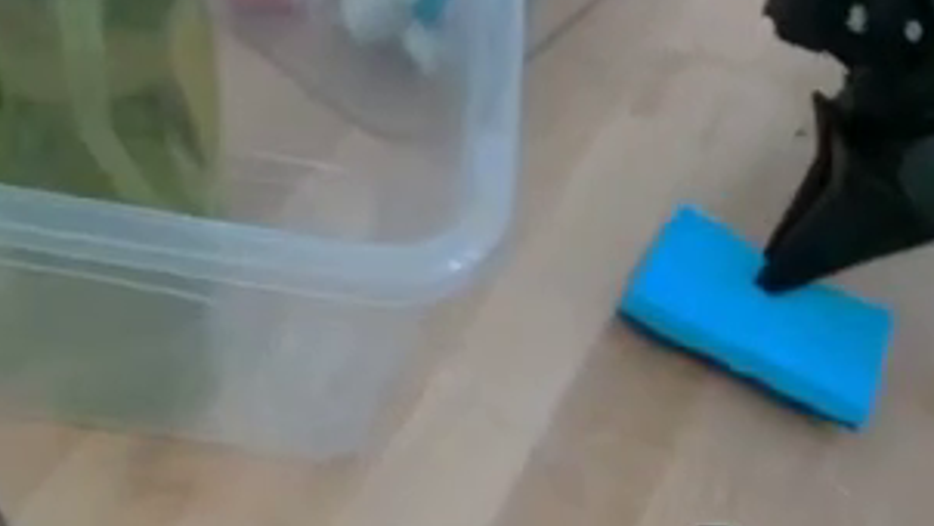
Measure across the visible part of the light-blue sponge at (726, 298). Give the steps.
Real size ≈ 10.3 cm
Edges: (643, 257), (879, 374)
Apparent size = √((879 − 643)² + (374 − 257)²) = 263 px
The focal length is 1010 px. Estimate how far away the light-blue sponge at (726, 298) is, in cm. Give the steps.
Distance from the camera = focal length × real size ÷ apparent size = 1010 × 10.3 ÷ 263 = 39.6 cm
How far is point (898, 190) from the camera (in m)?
0.360
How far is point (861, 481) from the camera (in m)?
0.395
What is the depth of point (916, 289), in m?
0.448
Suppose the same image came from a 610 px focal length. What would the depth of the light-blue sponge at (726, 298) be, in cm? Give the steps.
Distance from the camera = focal length × real size ÷ apparent size = 610 × 10.3 ÷ 263 = 23.9 cm
